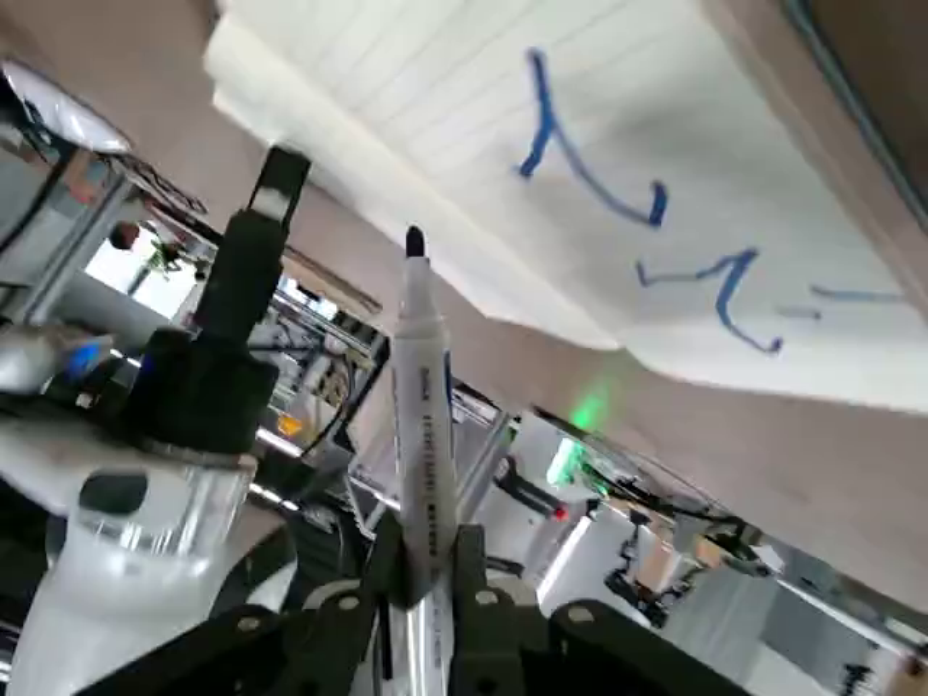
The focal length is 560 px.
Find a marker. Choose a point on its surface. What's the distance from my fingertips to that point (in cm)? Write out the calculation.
Where the fingertips would meet: pixel (435, 547), depth ≈ 15.6 cm
Marker: pixel (421, 340), depth ≈ 13.1 cm
Forward = object depth − fingertip depth = 13.1 − 15.6 = -2.5 cm
Right of the fingertips ≈ -0.2 cm
Down from the fingertips ≈ -5.7 cm
Distance = √(forward² + right² + down²) = √((-2.5)² + (-0.2)² + (-5.7)²) = 6.2 cm
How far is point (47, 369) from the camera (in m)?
0.262
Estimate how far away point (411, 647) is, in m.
0.140
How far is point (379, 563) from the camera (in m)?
0.125
